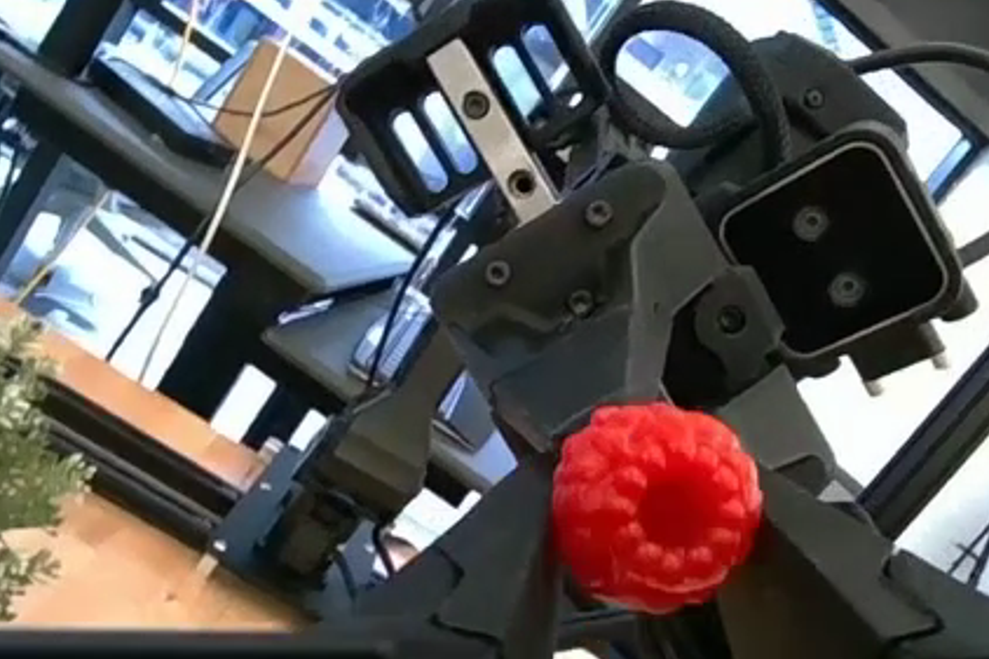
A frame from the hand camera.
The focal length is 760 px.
Before I do anything, I need to know how wide the red raspberry at (655, 477) is. Measure in cm. Return JSON.
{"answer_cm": 2.4}

